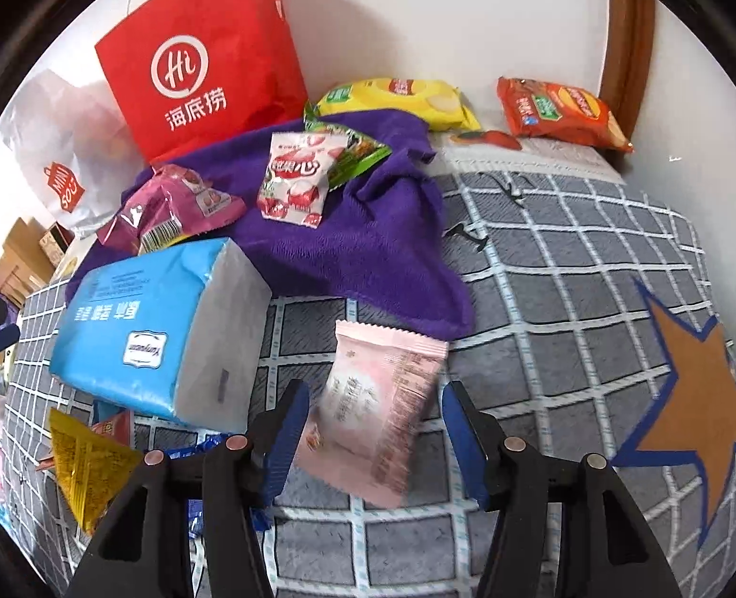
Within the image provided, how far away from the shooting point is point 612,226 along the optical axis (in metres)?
0.170

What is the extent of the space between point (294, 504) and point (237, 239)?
18.2 centimetres

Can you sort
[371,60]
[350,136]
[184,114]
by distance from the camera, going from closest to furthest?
[350,136], [184,114], [371,60]

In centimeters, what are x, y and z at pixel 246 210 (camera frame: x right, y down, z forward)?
(-10.3, -7.5, 22.7)

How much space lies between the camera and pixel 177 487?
56 millimetres

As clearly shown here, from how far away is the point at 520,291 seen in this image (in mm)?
147

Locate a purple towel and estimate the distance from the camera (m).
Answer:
[370, 235], 0.137 m

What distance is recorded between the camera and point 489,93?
1.055ft

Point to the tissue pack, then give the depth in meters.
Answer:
(151, 330), 0.098 meters

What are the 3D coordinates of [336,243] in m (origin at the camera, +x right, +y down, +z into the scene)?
(-0.015, -0.027, 0.138)

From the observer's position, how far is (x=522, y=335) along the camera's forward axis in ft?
0.433

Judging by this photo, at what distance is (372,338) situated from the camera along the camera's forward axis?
5.31 inches

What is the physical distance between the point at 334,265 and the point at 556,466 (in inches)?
5.02

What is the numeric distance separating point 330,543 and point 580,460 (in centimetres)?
11.7

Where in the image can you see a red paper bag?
[203, 78]

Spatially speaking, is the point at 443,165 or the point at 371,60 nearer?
the point at 443,165

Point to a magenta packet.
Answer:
[170,207]

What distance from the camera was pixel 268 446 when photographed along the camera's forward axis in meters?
0.074

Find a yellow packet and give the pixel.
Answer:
[84, 467]

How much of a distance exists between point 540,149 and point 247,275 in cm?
32.2

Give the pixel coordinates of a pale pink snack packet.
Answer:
(374, 411)

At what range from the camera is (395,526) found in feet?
0.310

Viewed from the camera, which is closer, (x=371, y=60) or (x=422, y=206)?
(x=422, y=206)
